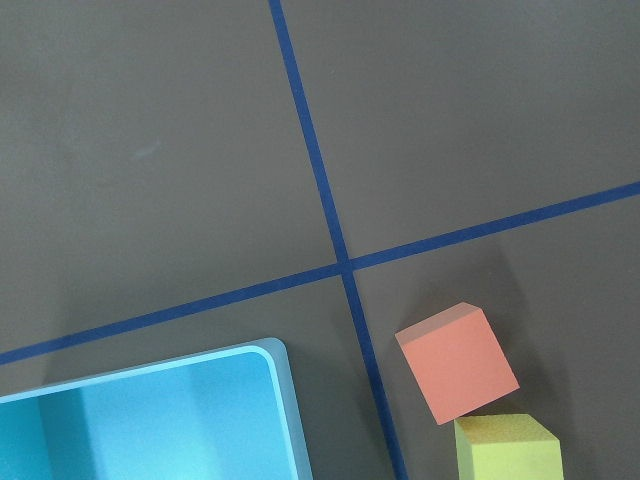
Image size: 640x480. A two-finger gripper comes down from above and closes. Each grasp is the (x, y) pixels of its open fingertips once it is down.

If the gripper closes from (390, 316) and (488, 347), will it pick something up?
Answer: No

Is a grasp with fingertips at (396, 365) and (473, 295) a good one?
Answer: Yes

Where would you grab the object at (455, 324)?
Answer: [[400, 381], [501, 334]]

